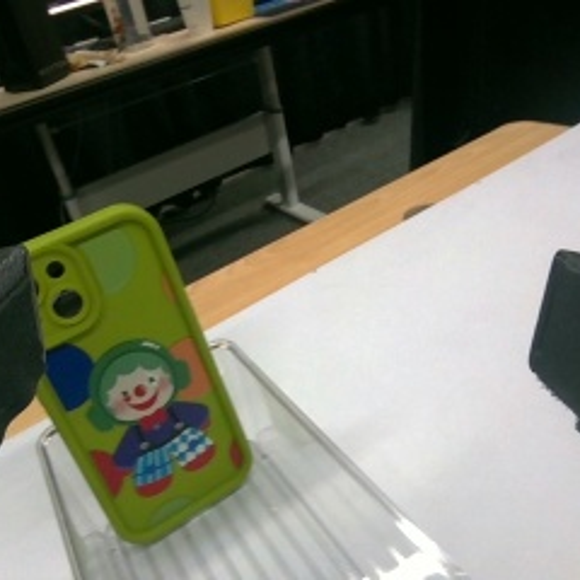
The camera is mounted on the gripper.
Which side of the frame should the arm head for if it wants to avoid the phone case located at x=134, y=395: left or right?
right

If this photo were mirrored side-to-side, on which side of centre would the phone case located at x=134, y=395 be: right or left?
right

